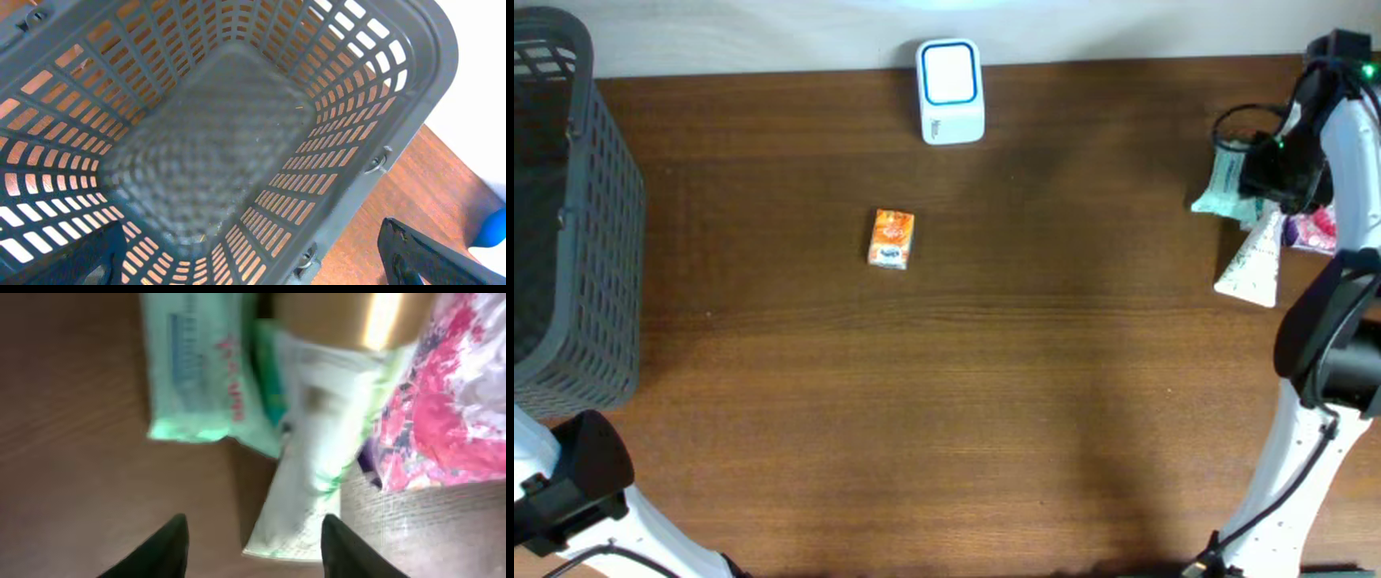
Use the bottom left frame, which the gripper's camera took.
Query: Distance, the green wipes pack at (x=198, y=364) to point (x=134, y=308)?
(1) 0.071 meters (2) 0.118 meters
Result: 1
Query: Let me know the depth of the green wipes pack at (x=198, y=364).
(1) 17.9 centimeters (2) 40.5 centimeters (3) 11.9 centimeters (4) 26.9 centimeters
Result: 3
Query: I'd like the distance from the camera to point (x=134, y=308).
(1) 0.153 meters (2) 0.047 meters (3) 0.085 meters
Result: 1
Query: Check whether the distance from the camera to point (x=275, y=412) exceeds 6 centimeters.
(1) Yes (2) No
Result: 1
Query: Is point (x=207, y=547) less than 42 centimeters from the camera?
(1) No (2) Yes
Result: 2
